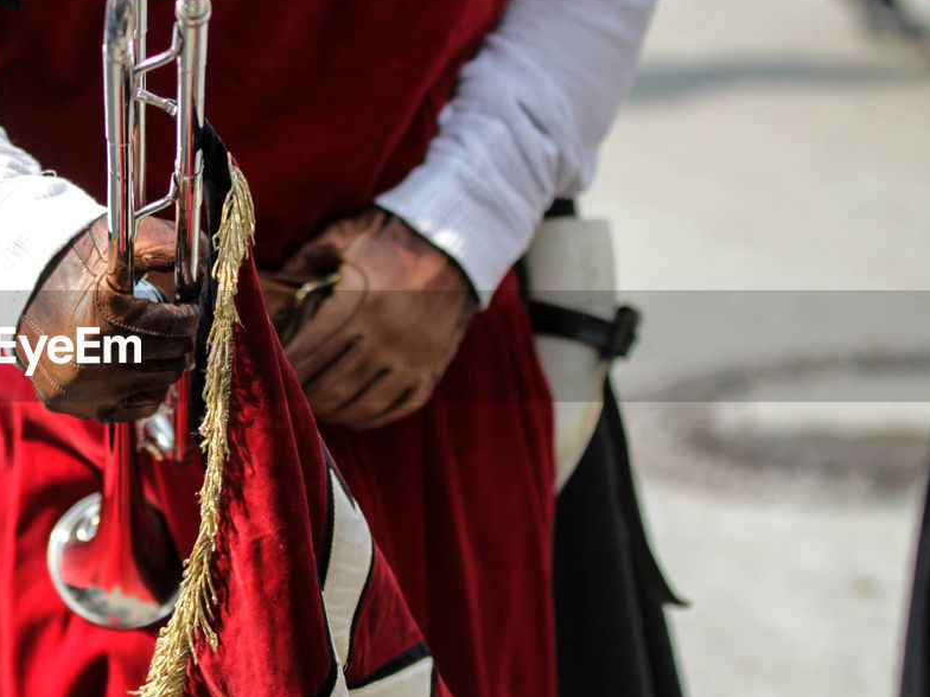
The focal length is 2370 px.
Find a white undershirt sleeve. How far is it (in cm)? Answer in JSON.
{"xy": [536, 93], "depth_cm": 148.3}
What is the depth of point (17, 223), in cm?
123.6
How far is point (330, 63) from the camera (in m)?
1.43
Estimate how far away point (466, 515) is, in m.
1.48
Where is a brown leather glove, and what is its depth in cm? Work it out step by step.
Pixel: (375, 319)
Edge pixels: (358, 428), (390, 213)
Span in the image = √((390 - 358)² + (428 - 213)²) = 217 px
Actual span ≈ 12.9 cm
Distance = focal length × actual span / span in the image = 2370 × 12.9 / 217 = 140.9 cm
